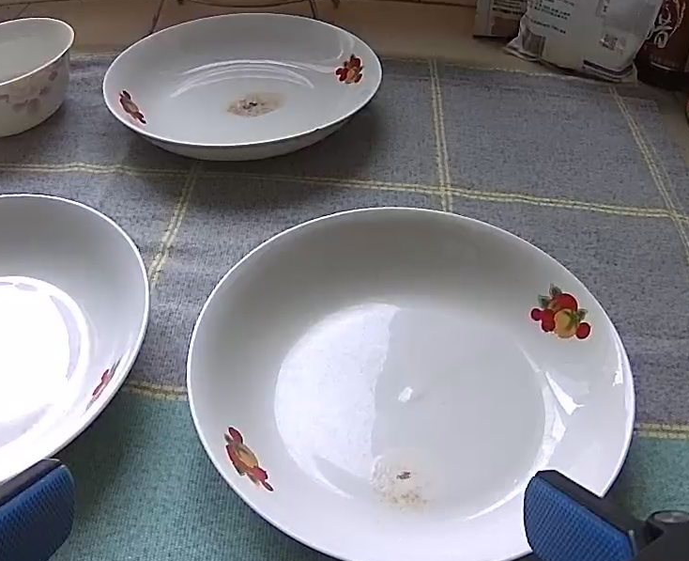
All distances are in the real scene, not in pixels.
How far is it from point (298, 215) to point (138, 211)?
0.297 ft

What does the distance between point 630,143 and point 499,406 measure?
0.256 metres

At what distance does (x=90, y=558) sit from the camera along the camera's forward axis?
0.785 feet

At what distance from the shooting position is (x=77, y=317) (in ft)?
1.040

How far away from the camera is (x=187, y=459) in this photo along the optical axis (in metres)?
0.274

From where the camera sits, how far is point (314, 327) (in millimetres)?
318

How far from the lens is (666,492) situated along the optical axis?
0.270 meters

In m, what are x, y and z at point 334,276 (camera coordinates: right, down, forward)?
(-0.005, -0.002, 0.329)

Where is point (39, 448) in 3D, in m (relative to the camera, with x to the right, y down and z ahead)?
(-0.122, 0.067, 0.257)

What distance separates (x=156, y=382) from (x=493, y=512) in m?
0.155

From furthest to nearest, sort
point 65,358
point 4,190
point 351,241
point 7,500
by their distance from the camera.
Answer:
point 4,190
point 351,241
point 65,358
point 7,500

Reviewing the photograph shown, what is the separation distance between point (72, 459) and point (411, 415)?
14.3cm

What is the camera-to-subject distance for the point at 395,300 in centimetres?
33.2

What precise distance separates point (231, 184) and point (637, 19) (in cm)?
33.1

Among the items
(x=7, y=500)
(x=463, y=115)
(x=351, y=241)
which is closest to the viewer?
(x=7, y=500)

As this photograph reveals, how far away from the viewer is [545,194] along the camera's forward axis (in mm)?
408

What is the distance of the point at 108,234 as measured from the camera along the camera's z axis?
0.324 meters

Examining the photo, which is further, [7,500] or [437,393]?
[437,393]

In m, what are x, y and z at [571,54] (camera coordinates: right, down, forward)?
(0.178, -0.176, 0.508)

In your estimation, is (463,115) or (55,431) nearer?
(55,431)

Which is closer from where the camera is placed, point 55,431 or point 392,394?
point 55,431

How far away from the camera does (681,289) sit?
0.357 metres

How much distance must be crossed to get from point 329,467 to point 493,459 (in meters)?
0.066
